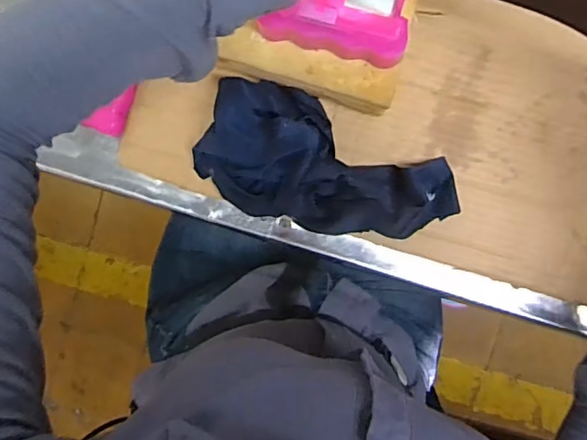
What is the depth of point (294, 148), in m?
0.473
